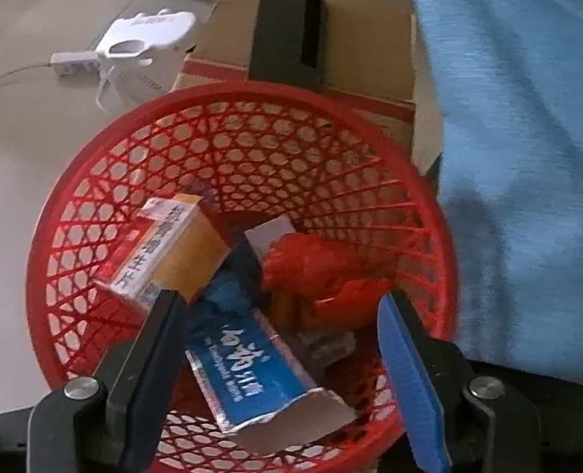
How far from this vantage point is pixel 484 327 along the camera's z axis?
0.254 m

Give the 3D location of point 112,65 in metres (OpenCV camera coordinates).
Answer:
(-0.311, -0.291, 0.705)

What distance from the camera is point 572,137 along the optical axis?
0.211 metres

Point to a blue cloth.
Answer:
(579, 90)

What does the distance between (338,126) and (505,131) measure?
9.9cm

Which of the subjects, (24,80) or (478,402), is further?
(24,80)

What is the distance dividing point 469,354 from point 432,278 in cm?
6.1

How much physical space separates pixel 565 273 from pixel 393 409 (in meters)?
0.117

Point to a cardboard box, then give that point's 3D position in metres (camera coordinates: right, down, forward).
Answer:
(355, 45), at (0.067, -0.194, 0.435)

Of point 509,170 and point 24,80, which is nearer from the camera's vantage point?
point 509,170

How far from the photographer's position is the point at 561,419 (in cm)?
7.0

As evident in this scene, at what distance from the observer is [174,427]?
260 millimetres

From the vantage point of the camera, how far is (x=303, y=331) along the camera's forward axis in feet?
0.925

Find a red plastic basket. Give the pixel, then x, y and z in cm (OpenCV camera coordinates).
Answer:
(102,209), at (-12.0, -1.5, 27.2)

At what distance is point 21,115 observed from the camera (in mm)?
841

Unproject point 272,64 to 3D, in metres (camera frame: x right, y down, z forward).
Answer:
(-0.018, -0.162, 0.410)

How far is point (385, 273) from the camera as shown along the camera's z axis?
0.958 ft

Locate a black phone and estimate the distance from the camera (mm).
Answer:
[288,38], 419 mm

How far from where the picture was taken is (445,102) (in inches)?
10.70

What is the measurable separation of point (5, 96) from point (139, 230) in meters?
0.857

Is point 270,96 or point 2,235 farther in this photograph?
point 2,235
